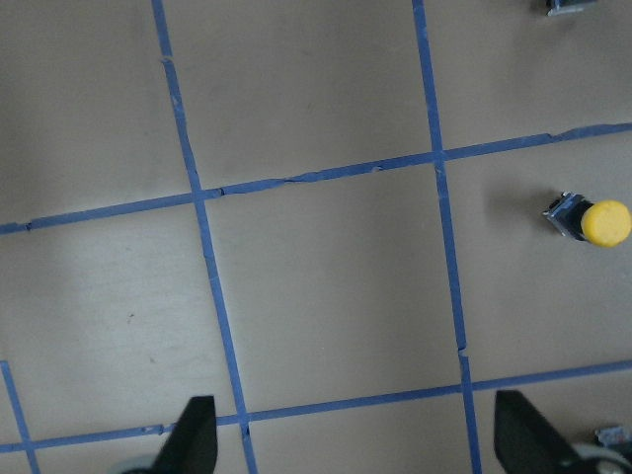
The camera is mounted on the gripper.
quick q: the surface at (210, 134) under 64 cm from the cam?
Yes
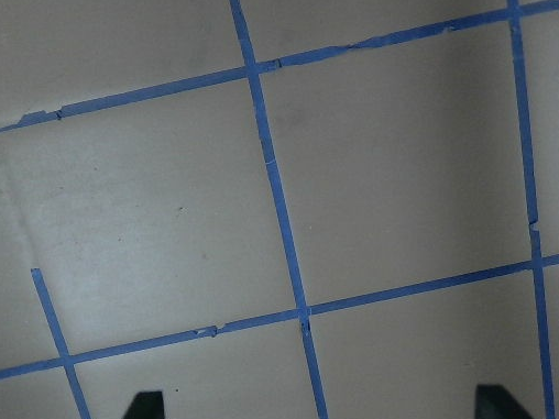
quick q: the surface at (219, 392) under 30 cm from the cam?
No
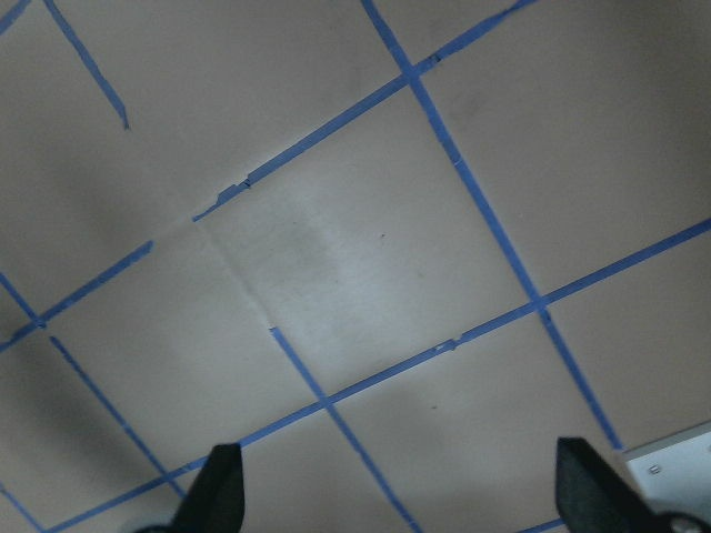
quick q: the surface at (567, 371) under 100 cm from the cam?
Yes
